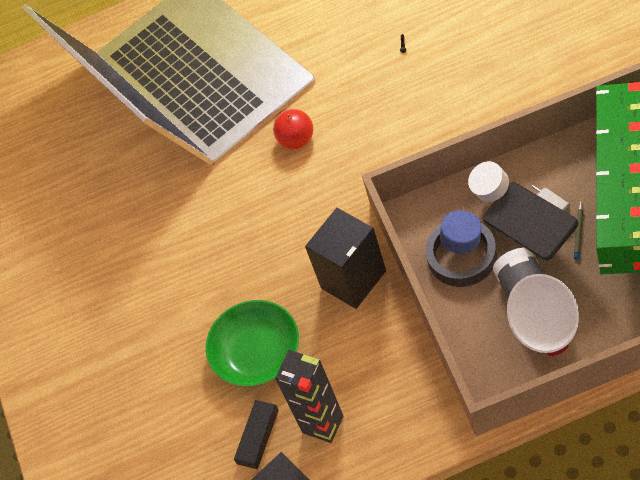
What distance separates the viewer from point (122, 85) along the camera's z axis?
84.46 inches

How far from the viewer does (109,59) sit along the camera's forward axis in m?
2.304

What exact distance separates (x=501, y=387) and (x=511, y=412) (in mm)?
56

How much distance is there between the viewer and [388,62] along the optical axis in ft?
7.255

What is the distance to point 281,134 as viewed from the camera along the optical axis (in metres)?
2.123

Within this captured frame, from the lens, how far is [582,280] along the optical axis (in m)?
1.956

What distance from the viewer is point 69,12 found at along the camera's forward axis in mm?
2355

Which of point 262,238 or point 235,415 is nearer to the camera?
point 235,415

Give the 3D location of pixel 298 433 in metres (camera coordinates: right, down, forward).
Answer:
(-0.029, 0.260, 1.921)

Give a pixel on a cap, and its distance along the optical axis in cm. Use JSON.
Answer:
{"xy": [488, 181], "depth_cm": 199.5}

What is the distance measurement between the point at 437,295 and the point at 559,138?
1.003 ft

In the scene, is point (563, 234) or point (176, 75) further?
point (176, 75)

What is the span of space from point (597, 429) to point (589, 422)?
0.063 feet

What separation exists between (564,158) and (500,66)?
0.647 ft

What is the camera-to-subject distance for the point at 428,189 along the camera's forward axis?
2076 mm

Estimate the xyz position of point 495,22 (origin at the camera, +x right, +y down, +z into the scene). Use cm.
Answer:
(27.1, -33.6, 221.3)

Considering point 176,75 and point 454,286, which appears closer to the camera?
point 454,286

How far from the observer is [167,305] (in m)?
2.062
